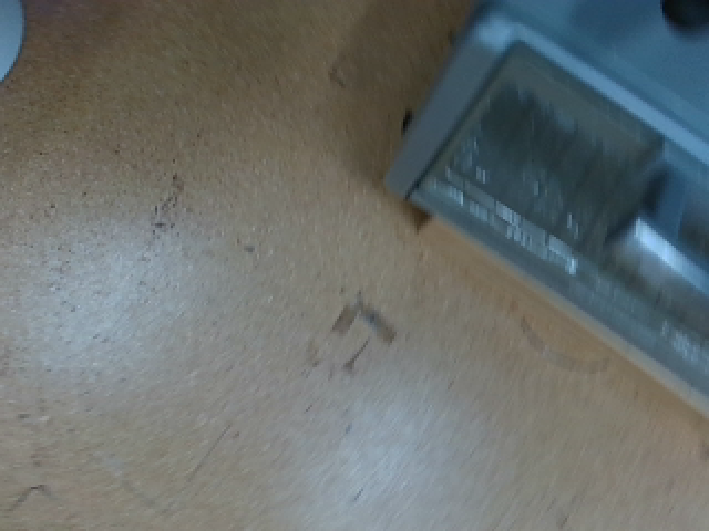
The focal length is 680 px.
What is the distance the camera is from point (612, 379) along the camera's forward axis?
0.528 meters

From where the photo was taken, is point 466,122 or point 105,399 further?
point 105,399

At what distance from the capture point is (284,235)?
0.510 meters

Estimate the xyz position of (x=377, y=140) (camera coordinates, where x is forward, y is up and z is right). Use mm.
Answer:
(525, 95, 10)

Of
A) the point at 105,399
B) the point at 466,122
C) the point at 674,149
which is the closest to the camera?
the point at 674,149

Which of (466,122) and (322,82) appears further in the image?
(322,82)

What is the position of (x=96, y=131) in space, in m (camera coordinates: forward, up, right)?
(0.501, 0.096, -0.197)

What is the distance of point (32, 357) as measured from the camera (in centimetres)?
48.0

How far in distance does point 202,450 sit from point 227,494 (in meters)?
0.036

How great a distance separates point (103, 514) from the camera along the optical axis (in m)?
0.474

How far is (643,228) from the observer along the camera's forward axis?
270mm

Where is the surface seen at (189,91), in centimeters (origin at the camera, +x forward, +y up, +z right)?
(51.2, 12.9, -13.2)

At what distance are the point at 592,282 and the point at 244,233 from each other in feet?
0.815

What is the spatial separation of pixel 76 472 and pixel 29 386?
0.068 metres

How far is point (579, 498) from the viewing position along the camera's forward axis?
51.6cm

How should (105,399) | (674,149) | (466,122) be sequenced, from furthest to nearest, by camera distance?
(105,399) → (466,122) → (674,149)

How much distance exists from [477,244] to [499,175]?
5.5 cm

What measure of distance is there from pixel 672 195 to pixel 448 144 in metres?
0.119

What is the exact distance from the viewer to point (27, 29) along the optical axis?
503 millimetres

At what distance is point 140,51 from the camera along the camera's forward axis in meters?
0.511

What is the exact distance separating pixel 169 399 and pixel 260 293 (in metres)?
0.099

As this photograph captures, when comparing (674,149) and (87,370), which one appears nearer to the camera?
(674,149)

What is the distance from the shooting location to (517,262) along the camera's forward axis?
0.448 meters
